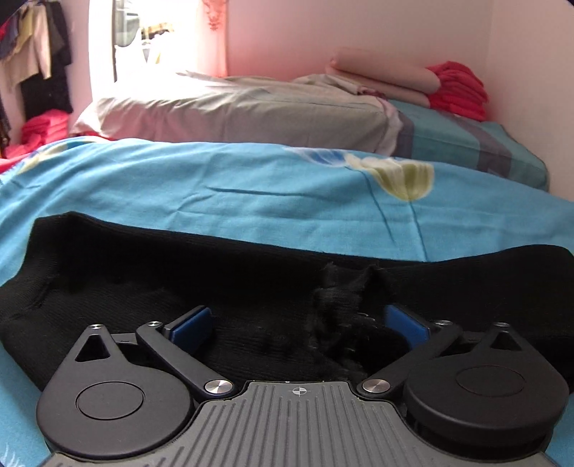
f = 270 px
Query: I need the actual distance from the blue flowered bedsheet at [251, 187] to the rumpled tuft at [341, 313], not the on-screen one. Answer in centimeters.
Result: 16.8 cm
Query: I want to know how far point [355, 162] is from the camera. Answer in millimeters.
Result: 320 mm
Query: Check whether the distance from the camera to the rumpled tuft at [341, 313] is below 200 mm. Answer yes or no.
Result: yes
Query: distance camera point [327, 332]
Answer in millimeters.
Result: 136 mm
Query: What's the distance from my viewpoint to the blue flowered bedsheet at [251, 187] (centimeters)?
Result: 26.2 cm
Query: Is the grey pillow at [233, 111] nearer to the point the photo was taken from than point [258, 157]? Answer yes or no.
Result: no
